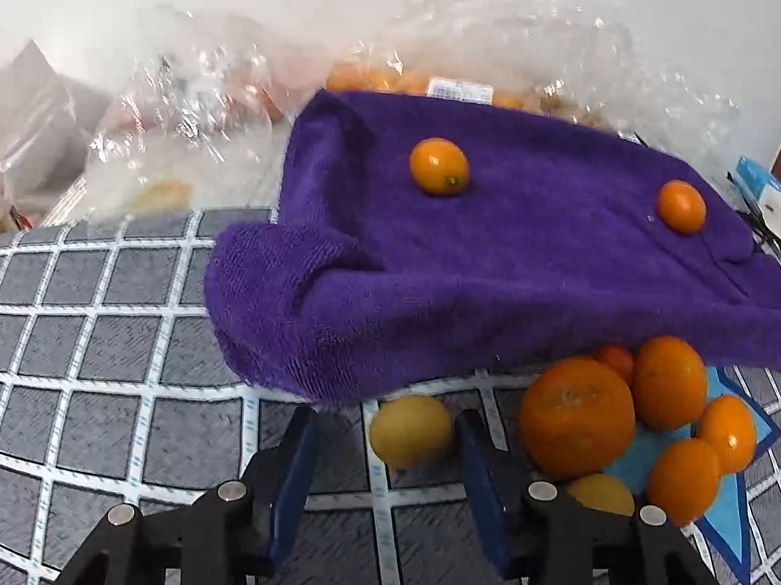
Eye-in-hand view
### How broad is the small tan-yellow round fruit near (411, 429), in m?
Just about 0.025 metres.

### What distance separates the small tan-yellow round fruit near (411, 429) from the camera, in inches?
4.2 inches or so.

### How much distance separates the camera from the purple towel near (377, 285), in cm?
Roughly 11.1 centimetres.

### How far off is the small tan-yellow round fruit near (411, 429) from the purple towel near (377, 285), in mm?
approx 42 millimetres

